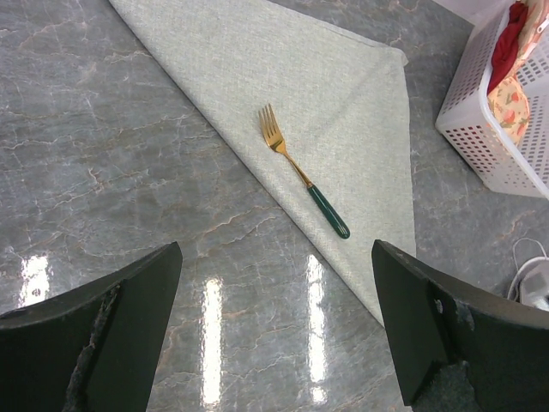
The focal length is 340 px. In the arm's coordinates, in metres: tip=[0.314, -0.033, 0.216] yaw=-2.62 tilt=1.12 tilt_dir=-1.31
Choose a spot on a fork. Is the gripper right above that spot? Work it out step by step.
Fork: at (273, 136)
Spot straight below the gripper: (176, 259)
Offset right in the image ≈ 0.100 m
Offset up in the image ≈ 0.141 m
Image right, in the arm's axes = (cos(yaw), sin(yaw)) = (cos(-2.62), sin(-2.62)) = (-0.867, -0.498)
Image up, in the arm's axes = (-sin(yaw), cos(yaw)) = (0.498, -0.867)
Move = offset right × image right + offset up × image up = 0.100 × (-0.867, -0.498) + 0.141 × (0.498, -0.867) = (-0.016, -0.172) m
Target = tip + move = (0.314, -0.033) + (-0.016, -0.172) = (0.298, -0.205) m
Length of the move = √((-0.016)² + (-0.172)²) = 0.173 m
Lined up (within 0.02 m)? 0.173 ≥ 0.02, so no
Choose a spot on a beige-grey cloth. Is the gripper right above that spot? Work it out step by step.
Beige-grey cloth: at (238, 56)
Spot straight below the gripper: (176, 259)
Offset right in the image ≈ 0.055 m
Offset up in the image ≈ 0.232 m
Image right, in the arm's axes = (cos(yaw), sin(yaw)) = (cos(-2.62), sin(-2.62)) = (-0.867, -0.498)
Image up, in the arm's axes = (-sin(yaw), cos(yaw)) = (0.498, -0.867)
Move = offset right × image right + offset up × image up = 0.055 × (-0.867, -0.498) + 0.232 × (0.498, -0.867) = (0.068, -0.229) m
Target = tip + move = (0.314, -0.033) + (0.068, -0.229) = (0.382, -0.262) m
Length of the move = √(0.068² + (-0.229)²) = 0.239 m
Lined up (within 0.02 m)? 0.239 ≥ 0.02, so no
